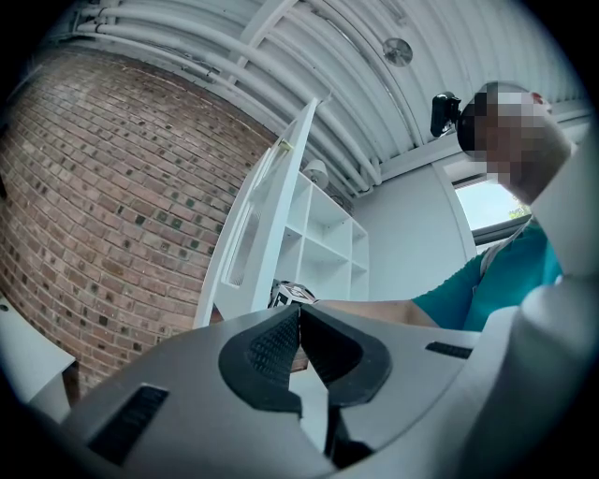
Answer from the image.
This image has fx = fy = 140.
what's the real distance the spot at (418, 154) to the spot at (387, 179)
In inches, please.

17.8 in

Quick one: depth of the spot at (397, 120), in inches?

38.1 in

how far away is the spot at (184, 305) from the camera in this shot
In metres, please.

0.472 m

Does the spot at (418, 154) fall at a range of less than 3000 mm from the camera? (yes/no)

yes

